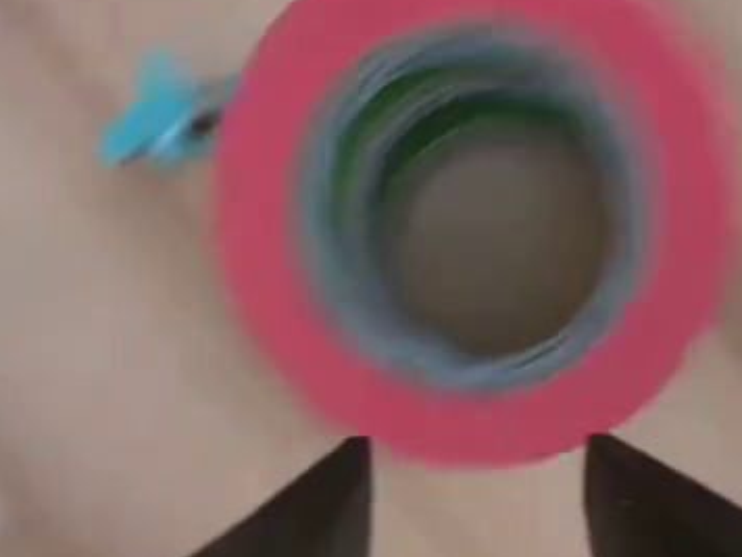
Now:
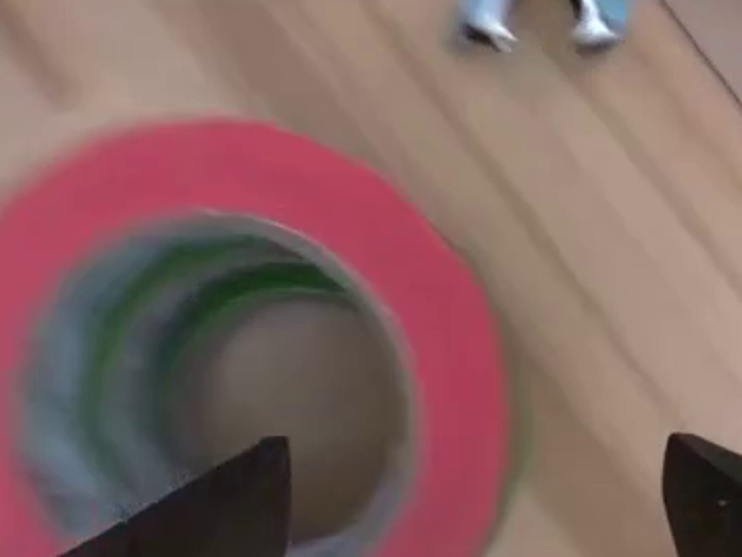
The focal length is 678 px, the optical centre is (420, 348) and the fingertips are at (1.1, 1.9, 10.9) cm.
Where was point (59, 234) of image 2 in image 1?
[327, 52]
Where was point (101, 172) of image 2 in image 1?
out of view
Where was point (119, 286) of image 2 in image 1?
[370, 105]
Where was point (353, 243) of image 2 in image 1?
[595, 48]
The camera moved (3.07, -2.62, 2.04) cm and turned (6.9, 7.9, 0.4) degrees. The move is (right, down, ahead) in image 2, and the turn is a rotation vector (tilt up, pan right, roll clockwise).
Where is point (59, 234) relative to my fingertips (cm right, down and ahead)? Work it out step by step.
Same point in image 1: (327, 52)
Lens distortion: small
Corrected for the turn = (327, 52) rotated by (-6.9, -7.9, -0.4) degrees = (234, 139)
Disparity in x = 234 - 59 = 175 px
Pixels from centre = 234 - 420 = -186 px
Depth = (focal length * move right - pixels from centre * move ahead) / disparity = (678 * 3.07 - (-186) * 2.04) / 175 = (2081.46 - (-379.44)) / 175 = 2460.9 / 175 = 14.1 cm
Right of the camera = (x - centre x) * depth / focal length = (59 - 420) * 14.1 / 678 = -7.5 cm
Down from the camera = (y - centre y) * depth / focal length = (234 - 348) * 14.1 / 678 = -2.4 cm
Offset = (right, down, depth) - fingertips = (-7.5, -2.4, 14.1) - (1.1, 1.9, 10.9) = (-8.6, -4.3, 3.2) cm
Would the fingertips close on that exact spot? no
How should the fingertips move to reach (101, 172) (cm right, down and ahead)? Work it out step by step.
Same point in image 1: out of view, so can't triangulate
Depth: about 13.6 cm
Right of the camera = (x - centre x) * depth / focal length = (101 - 420) * 13.6 / 678 = -6.4 cm
Down from the camera = (y - centre y) * depth / focal length = (172 - 348) * 13.6 / 678 = -3.5 cm
Offset = (right, down, depth) - fingertips = (-6.4, -3.5, 13.6) - (1.1, 1.9, 10.9) = (-7.5, -5.4, 2.7) cm
Would the fingertips close on that exact spot? no
